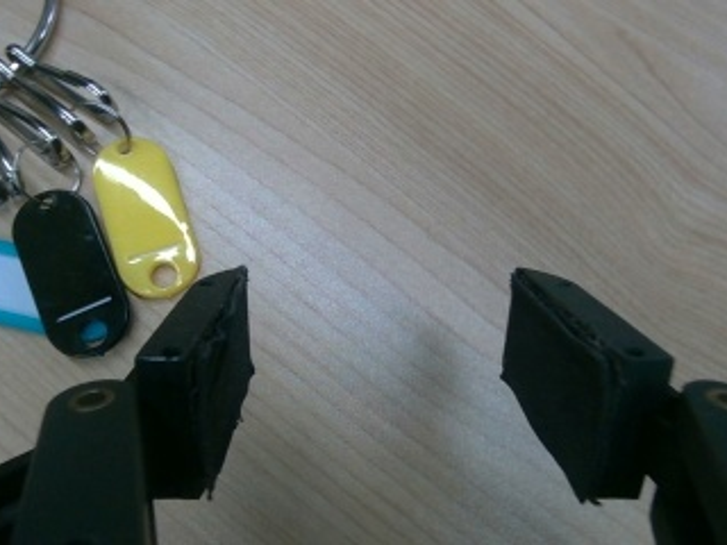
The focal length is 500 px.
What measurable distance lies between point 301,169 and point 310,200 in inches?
0.41

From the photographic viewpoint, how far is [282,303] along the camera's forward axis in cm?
13.6

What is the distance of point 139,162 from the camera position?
0.136 metres

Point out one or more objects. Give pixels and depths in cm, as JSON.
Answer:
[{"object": "yellow tag", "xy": [141, 214], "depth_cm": 13.4}]

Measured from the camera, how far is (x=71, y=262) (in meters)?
0.125

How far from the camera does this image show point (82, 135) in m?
0.138

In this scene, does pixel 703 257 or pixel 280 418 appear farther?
pixel 703 257

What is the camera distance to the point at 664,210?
0.155 m

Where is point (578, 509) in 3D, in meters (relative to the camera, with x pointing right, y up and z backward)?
(0.056, -0.062, -0.132)

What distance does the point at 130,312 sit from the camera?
12.8cm

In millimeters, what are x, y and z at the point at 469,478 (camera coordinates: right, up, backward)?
(28, -54, -131)

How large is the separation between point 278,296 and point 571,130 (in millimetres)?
105

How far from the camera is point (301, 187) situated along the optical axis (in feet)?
0.474

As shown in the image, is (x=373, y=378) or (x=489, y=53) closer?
(x=373, y=378)

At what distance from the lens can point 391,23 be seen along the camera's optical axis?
0.529ft

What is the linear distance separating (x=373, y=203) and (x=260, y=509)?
8.8 centimetres

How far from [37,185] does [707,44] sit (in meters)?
0.218
